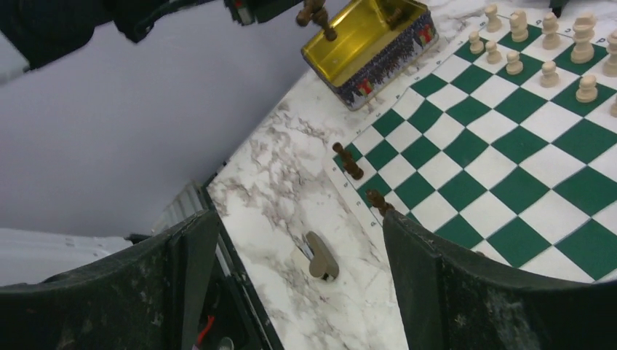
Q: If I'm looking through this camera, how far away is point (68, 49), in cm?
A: I'd estimate 25.5 cm.
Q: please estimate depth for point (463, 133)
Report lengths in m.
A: 0.367 m.
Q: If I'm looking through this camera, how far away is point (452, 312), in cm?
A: I'd say 7.6 cm.
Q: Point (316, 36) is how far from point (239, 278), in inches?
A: It's about 17.0 in.
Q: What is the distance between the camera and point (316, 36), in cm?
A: Roughly 56.8 cm.
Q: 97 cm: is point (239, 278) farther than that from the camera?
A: no
